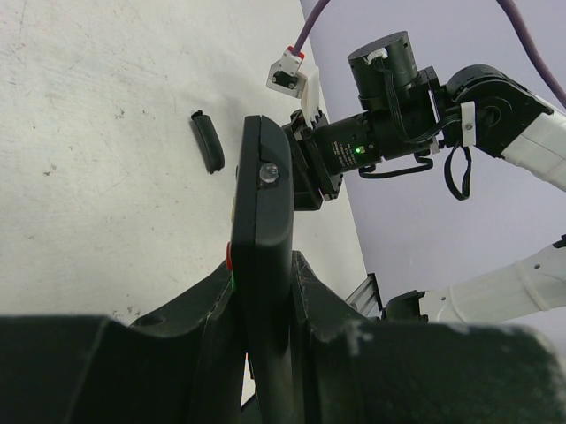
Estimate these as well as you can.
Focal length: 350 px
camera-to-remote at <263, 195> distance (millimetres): 79
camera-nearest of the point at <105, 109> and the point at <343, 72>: point at <105, 109>
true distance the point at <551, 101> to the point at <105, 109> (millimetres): 794
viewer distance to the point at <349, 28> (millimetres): 844
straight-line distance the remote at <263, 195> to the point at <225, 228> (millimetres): 284
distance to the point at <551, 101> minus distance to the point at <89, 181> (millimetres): 441
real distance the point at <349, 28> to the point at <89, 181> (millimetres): 807
